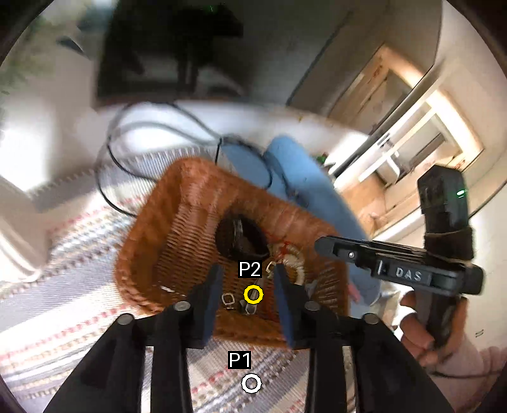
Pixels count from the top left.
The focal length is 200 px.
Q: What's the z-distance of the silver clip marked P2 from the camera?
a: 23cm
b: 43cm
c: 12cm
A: a
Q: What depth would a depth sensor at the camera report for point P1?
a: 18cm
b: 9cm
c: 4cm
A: a
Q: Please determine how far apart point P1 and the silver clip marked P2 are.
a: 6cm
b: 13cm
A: b
